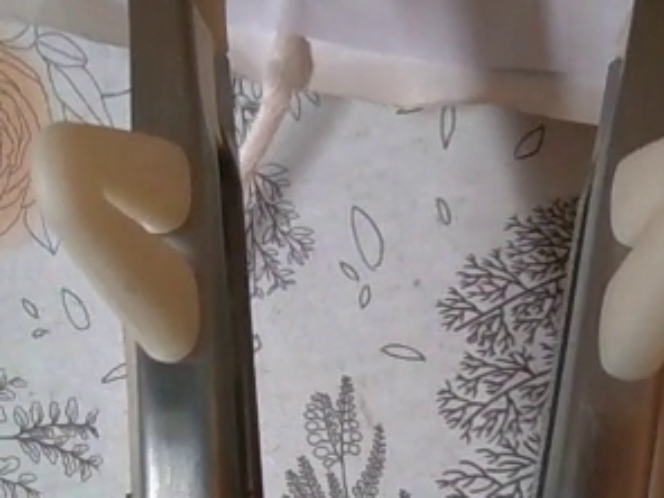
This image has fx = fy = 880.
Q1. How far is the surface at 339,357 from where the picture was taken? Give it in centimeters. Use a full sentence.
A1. In this image, the depth of the surface at 339,357 is roughly 15.3 centimeters.

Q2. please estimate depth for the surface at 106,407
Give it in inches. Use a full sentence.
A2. The distance between the lens and the surface at 106,407 is 6.5 inches.

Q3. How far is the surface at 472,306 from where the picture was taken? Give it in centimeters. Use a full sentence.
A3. The range from the camera to the surface at 472,306 is 14.7 centimeters.

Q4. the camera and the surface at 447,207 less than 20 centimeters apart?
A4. Yep

